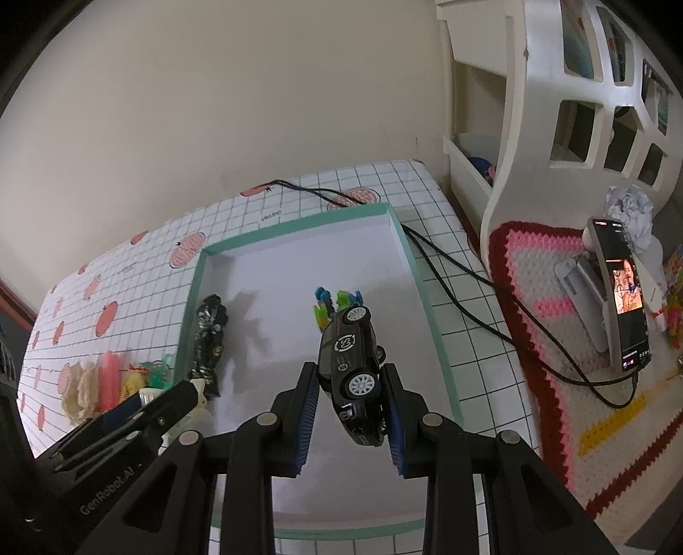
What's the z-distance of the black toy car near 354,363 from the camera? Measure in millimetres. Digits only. 101
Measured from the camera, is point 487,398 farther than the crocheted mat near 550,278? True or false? false
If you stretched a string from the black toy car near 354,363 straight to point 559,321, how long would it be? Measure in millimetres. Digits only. 233
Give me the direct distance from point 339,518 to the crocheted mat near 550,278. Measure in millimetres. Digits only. 298
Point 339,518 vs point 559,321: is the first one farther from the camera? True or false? false
